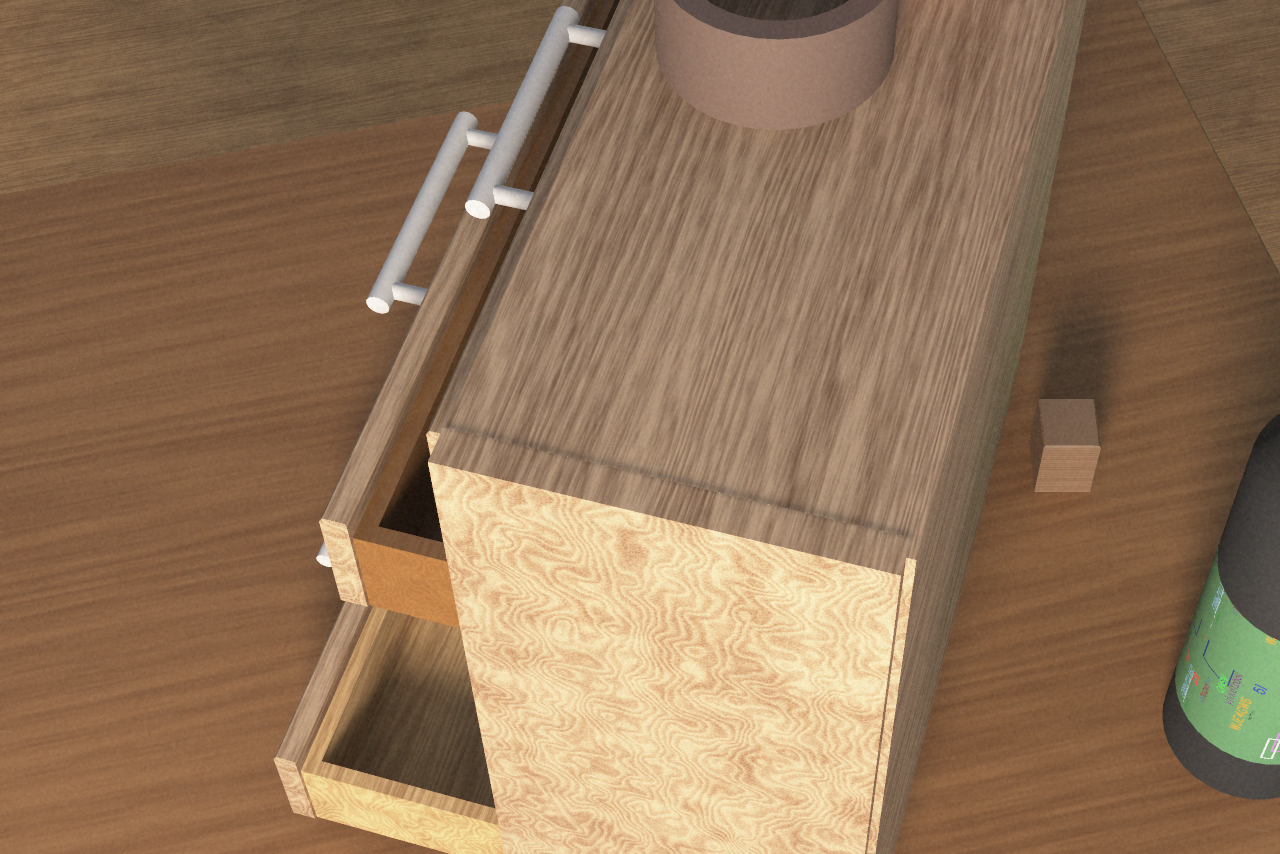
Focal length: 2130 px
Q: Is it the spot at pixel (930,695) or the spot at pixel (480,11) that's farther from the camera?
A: spot at pixel (480,11)
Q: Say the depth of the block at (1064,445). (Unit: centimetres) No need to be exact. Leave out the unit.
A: 119
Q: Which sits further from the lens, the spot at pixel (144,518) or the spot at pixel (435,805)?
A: spot at pixel (144,518)
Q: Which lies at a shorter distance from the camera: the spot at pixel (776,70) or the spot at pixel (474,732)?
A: spot at pixel (776,70)
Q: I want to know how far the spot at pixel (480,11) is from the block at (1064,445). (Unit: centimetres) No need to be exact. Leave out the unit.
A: 151
